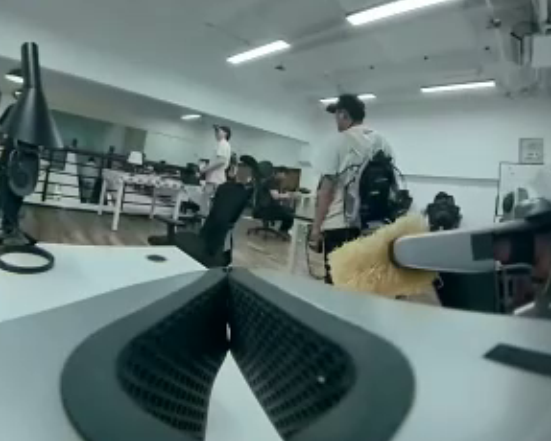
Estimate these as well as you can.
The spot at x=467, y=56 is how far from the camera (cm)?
407.8 cm

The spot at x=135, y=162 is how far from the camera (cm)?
384.1 cm

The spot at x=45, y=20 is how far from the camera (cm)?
280.7 cm

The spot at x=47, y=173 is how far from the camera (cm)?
358.0 cm

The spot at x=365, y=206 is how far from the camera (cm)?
172.4 cm

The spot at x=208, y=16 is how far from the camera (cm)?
382.2 cm

